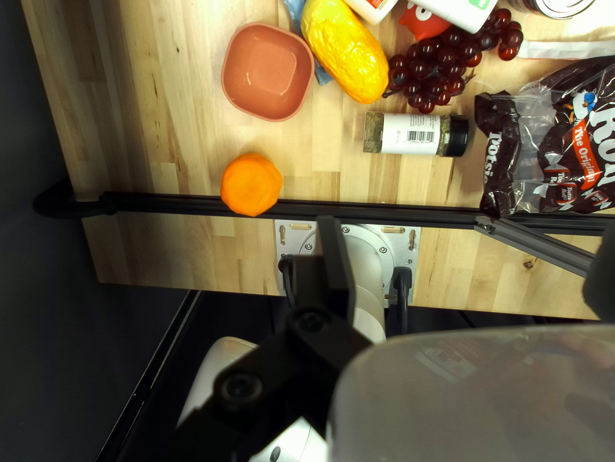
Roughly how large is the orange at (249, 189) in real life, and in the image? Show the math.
Actual size ≈ 7.2 cm
Edge pixels: (243, 214), (259, 154)
Size in pixels = √((259 − 243)² + (214 − 154)²) = 62 px
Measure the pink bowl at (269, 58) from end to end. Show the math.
Actual size ≈ 9.5 cm
Edge pixels: (252, 115), (281, 28)
Size in pixels = √((281 − 252)² + (115 − 28)²) = 92 px
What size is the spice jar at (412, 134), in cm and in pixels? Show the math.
Actual size ≈ 10.6 cm
Edge pixels: (364, 132), (467, 137)
Size in pixels = √((467 − 364)² + (137 − 132)²) = 103 px
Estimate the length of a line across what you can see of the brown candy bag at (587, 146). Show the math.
Actual size ≈ 15.4 cm
Edge pixels: (574, 62), (598, 209)
Size in pixels = √((598 − 574)² + (209 − 62)²) = 149 px
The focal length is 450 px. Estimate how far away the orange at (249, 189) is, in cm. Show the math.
Distance = focal length × actual size / size in pixels = 450 × 7.2 / 62 = 52.3 cm
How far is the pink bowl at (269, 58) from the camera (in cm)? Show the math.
Distance = focal length × actual size / size in pixels = 450 × 9.5 / 92 = 46.5 cm
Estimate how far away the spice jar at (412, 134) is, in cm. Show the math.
Distance = focal length × actual size / size in pixels = 450 × 10.6 / 103 = 46.3 cm
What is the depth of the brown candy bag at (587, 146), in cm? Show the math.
Distance = focal length × actual size / size in pixels = 450 × 15.4 / 149 = 46.5 cm
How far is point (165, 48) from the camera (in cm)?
51.5
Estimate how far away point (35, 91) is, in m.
0.587
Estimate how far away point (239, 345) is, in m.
0.363
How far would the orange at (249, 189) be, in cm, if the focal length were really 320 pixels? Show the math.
Distance = focal length × actual size / size in pixels = 320 × 7.2 / 62 = 37.2 cm
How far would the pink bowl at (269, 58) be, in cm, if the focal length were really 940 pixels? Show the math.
Distance = focal length × actual size / size in pixels = 940 × 9.5 / 92 = 97.1 cm
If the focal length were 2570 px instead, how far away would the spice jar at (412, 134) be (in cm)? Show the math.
Distance = focal length × actual size / size in pixels = 2570 × 10.6 / 103 = 264.5 cm
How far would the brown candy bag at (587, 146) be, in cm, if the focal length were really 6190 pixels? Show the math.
Distance = focal length × actual size / size in pixels = 6190 × 15.4 / 149 = 639.8 cm
